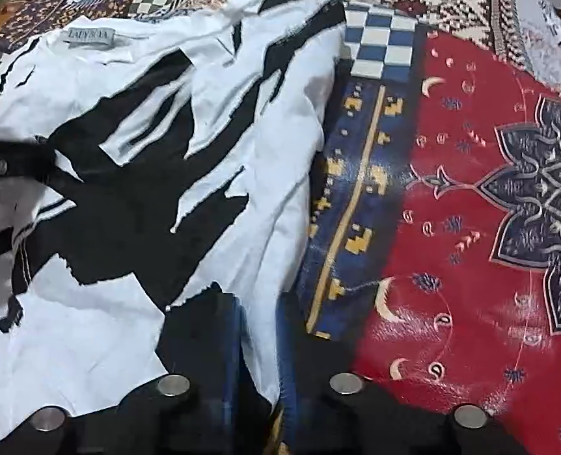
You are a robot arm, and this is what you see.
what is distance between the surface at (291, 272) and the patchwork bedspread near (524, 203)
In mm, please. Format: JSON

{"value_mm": 86}

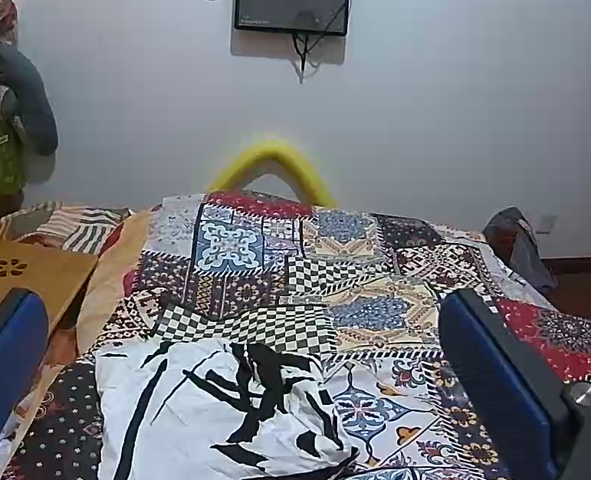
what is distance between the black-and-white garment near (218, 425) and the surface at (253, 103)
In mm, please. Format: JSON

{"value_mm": 1399}

